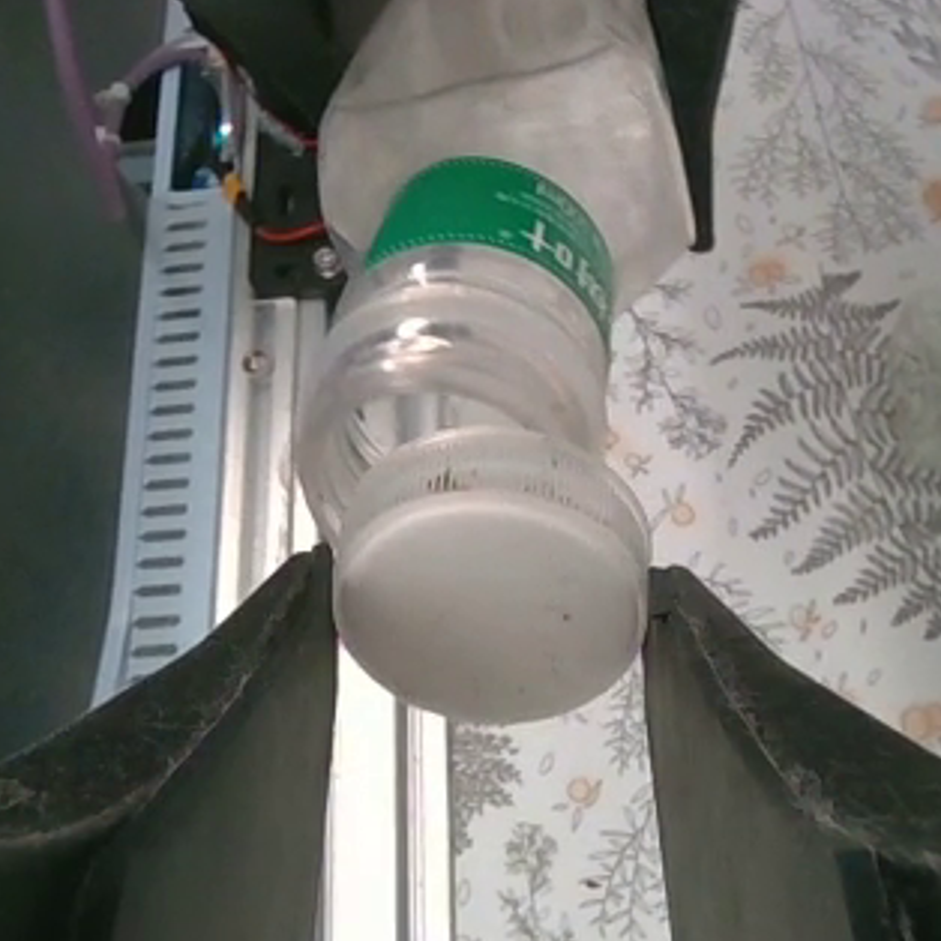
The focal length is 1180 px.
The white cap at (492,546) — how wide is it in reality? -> 3.6 cm, roughly.
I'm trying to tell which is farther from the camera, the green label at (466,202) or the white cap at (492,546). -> The farther one is the green label.
